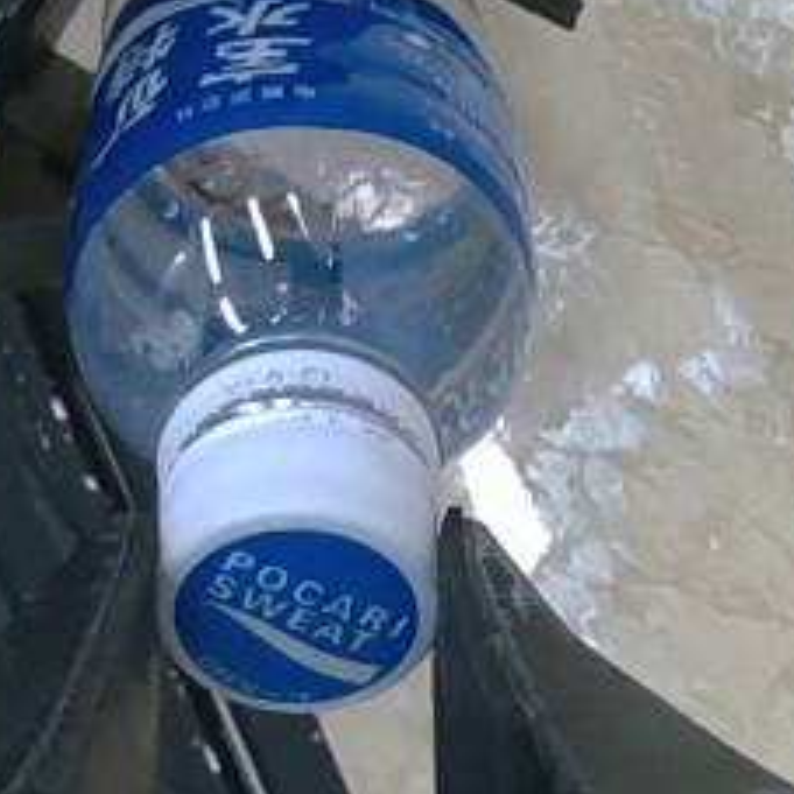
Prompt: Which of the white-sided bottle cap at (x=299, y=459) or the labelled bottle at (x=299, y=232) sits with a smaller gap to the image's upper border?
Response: The labelled bottle.

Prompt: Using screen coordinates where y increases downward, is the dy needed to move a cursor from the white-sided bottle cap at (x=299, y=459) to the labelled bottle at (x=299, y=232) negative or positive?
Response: Negative.

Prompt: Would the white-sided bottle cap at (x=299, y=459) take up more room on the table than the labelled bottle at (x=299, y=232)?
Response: No.

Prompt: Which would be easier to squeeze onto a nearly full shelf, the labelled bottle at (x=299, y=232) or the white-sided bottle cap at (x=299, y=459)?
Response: The white-sided bottle cap.

